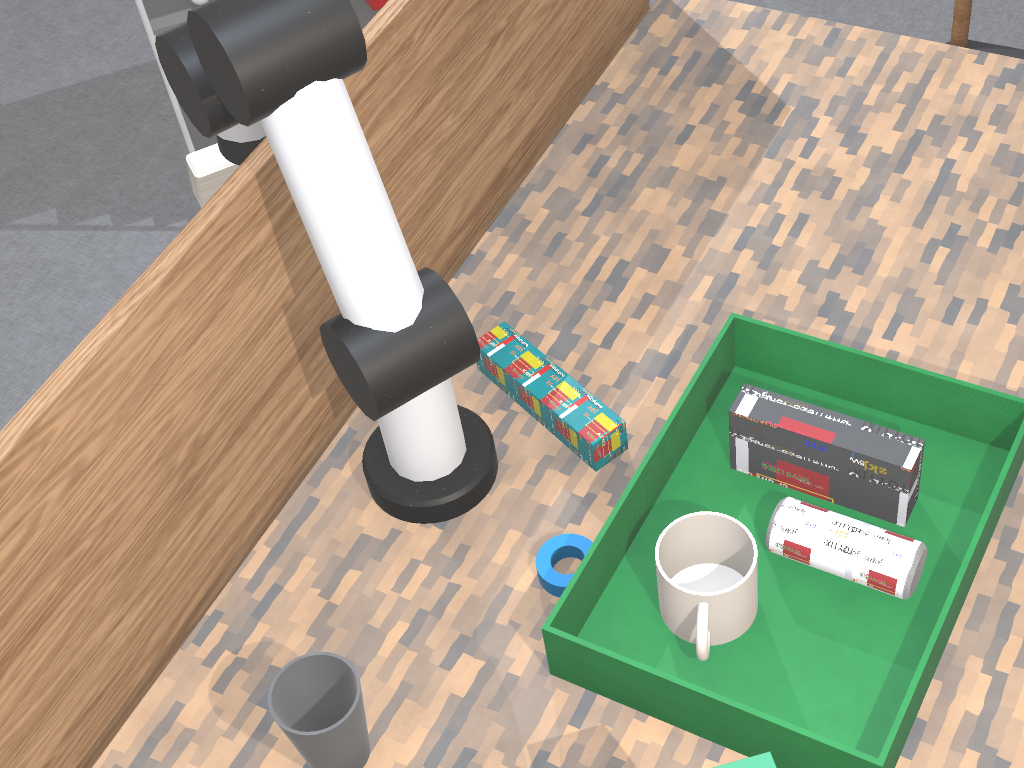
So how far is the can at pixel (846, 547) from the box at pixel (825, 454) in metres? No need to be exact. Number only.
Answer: 0.1
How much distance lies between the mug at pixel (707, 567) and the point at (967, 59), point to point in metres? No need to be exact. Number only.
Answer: 0.8
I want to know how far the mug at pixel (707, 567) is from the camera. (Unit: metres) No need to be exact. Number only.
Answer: 1.4
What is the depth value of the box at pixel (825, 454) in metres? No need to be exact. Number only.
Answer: 1.4
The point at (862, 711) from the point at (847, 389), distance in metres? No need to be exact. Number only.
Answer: 0.3
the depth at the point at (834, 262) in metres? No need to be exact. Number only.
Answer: 1.7
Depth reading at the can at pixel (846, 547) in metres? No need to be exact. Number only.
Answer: 1.4
